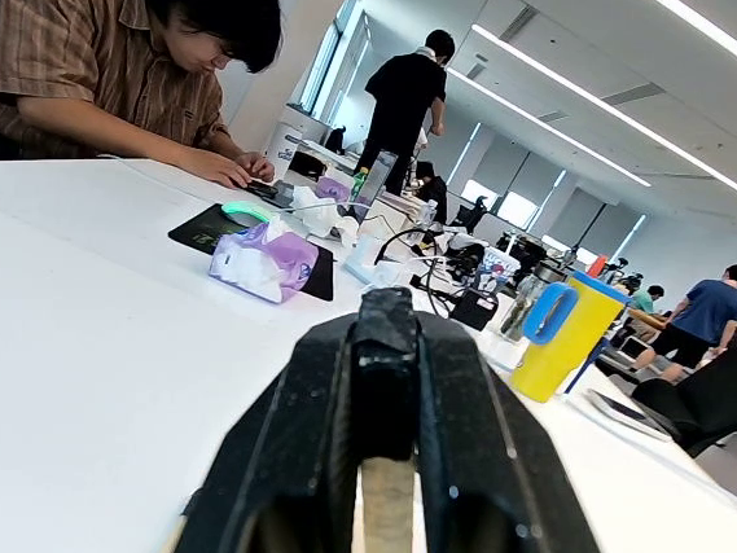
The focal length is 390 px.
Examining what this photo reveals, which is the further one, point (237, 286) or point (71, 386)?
point (237, 286)

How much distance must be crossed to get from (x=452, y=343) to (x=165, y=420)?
265 millimetres

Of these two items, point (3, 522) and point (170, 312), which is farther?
point (170, 312)

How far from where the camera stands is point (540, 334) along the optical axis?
575mm

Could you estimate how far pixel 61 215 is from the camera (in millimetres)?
457

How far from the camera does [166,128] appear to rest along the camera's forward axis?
968 mm

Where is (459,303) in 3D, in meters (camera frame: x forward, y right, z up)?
(0.803, 0.189, -0.057)

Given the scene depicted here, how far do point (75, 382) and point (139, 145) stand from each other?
0.685 metres

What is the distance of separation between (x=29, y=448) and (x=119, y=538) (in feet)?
0.239

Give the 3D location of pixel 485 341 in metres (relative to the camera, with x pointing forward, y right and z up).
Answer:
(0.759, 0.230, -0.128)

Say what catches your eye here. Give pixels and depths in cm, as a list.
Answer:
- wooden leg [387, 514]: 8.3 cm

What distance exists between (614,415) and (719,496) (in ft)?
0.595

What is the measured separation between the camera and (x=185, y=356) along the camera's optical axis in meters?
0.335

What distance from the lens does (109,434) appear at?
0.788ft

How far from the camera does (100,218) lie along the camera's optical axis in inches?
19.49

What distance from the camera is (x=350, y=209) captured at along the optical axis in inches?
42.99

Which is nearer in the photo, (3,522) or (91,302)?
(3,522)

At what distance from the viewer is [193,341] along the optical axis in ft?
1.176
